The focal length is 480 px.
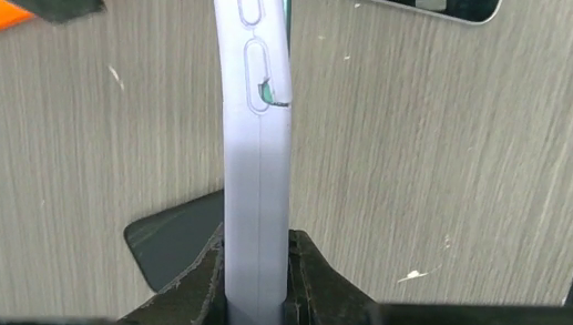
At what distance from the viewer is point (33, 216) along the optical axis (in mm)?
504

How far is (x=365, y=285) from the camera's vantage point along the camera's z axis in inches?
14.90

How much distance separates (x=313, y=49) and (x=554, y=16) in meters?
0.149

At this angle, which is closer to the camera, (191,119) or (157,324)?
(157,324)

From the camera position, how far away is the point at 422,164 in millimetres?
335

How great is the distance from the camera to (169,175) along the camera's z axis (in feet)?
1.375

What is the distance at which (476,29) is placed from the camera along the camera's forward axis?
30.0 cm

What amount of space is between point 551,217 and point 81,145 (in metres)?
0.394

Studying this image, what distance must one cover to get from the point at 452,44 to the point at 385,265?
0.549 feet

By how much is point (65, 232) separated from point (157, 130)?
0.176 metres

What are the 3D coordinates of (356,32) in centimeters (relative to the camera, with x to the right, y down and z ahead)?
(4.7, -8.8, 32.7)

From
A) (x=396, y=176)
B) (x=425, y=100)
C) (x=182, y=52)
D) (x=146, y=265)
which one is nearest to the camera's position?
(x=425, y=100)

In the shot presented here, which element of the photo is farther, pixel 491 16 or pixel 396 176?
pixel 396 176

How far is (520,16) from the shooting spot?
0.290m

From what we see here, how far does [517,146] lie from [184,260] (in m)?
0.284

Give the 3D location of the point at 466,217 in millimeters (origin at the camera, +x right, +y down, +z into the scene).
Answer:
(125, 39, 335)

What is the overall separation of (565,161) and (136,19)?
32.9 centimetres

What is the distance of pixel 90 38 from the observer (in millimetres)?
409

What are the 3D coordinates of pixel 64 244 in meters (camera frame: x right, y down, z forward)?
(-0.235, 0.087, 0.496)

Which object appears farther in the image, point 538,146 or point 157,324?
point 538,146

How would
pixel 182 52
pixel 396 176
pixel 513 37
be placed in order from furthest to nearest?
pixel 182 52 > pixel 396 176 > pixel 513 37

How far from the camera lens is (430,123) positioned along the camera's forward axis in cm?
32.6

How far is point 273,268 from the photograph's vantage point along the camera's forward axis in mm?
88
